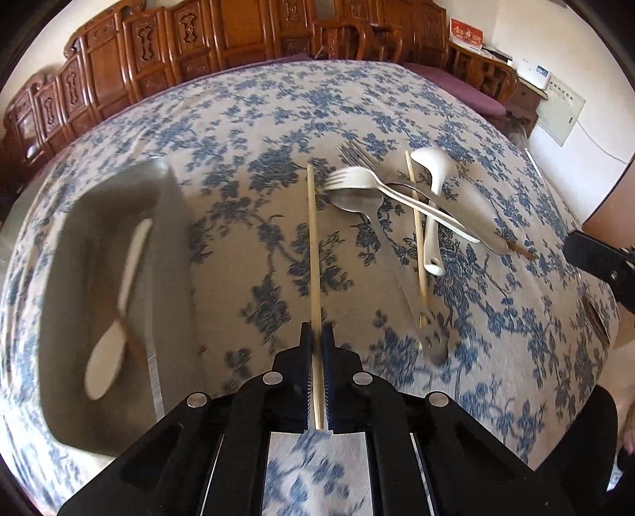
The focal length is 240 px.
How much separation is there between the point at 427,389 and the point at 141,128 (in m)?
0.535

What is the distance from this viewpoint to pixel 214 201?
196 mm

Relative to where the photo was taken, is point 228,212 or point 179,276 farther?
point 228,212

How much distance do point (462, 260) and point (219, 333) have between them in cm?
18.7

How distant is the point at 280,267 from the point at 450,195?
176 millimetres

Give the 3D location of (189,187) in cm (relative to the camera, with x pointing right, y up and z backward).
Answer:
(-12.6, 8.1, -20.7)

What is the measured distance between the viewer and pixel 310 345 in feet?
0.341

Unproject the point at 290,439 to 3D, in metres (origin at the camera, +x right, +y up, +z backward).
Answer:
(-0.015, -0.095, -0.113)

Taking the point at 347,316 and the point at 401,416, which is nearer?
the point at 401,416

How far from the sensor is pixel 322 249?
0.173 meters

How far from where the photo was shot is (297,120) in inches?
10.52

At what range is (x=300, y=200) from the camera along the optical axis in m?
0.196

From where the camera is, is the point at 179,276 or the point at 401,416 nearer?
the point at 401,416

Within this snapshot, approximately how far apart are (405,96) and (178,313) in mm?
460

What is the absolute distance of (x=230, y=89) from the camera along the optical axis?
0.346 m

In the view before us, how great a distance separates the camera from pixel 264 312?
15.0cm

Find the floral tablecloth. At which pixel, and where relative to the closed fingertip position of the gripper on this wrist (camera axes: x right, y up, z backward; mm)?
(254, 119), offset (-82, 231, -137)

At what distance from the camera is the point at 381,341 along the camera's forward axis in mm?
142
